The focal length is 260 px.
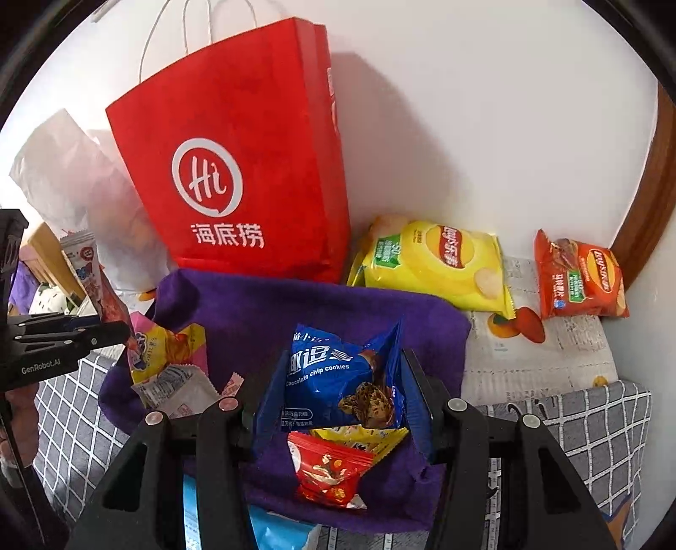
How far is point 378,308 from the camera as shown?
25.1 centimetres

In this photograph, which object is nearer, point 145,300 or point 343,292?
point 343,292

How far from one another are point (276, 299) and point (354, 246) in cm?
12.4

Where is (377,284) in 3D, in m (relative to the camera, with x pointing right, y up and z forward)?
(0.035, 0.004, 0.262)

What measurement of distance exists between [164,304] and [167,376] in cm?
12.7

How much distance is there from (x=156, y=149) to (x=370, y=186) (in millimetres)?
244

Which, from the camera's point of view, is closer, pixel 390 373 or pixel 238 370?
pixel 390 373

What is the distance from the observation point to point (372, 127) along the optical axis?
0.243 metres

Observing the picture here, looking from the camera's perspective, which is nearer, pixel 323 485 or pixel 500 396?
pixel 323 485

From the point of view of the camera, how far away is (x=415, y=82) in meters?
0.195

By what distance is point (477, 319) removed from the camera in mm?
261

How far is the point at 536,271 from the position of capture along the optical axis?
0.302m

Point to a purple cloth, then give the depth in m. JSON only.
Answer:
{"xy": [295, 304], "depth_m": 0.274}

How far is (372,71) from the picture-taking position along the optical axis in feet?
0.634

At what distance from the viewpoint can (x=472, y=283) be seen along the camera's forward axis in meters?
0.253

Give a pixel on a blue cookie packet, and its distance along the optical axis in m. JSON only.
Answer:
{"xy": [338, 376], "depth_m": 0.097}

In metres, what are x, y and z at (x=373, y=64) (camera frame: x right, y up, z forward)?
(0.030, 0.221, 0.187)

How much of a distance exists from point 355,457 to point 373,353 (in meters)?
0.080

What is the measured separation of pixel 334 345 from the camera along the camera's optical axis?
0.111 metres

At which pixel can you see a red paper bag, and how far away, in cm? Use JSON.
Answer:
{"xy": [236, 169], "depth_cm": 18.6}
